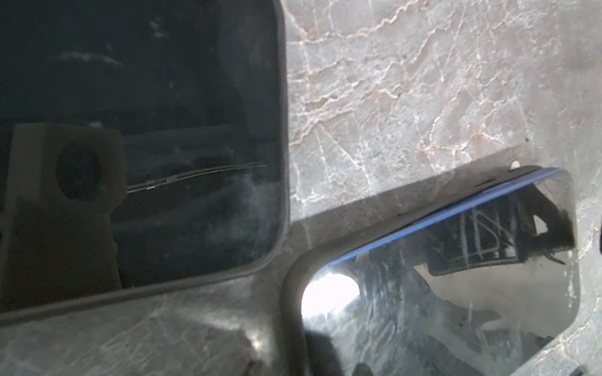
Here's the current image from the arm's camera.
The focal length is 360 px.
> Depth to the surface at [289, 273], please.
Around 4.1in.
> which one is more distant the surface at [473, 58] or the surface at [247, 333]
The surface at [473, 58].
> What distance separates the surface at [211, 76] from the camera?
Around 3.3in.
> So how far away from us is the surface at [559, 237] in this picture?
Around 6.2in.
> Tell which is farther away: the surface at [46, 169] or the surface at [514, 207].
The surface at [514, 207].
